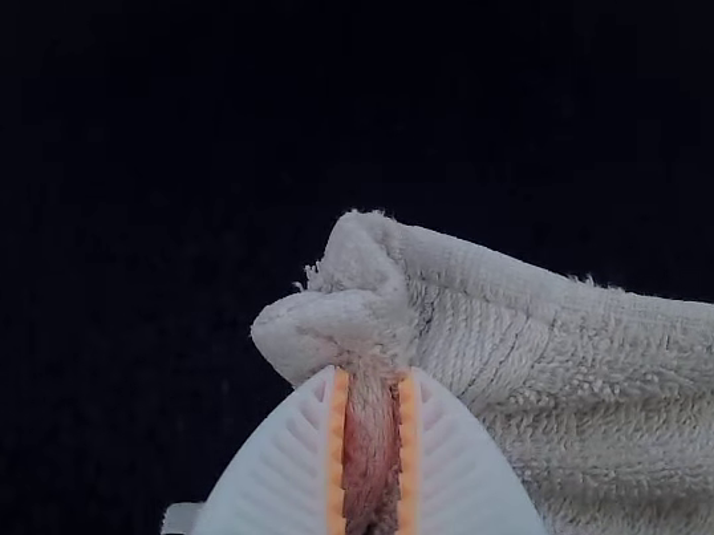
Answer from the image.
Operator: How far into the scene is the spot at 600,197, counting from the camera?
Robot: 28.2 cm
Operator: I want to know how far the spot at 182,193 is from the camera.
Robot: 27.2 cm
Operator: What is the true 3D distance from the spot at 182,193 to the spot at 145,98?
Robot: 5.8 cm
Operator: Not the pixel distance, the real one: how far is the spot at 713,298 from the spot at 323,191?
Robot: 16.0 cm
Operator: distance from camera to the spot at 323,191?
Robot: 27.6 cm
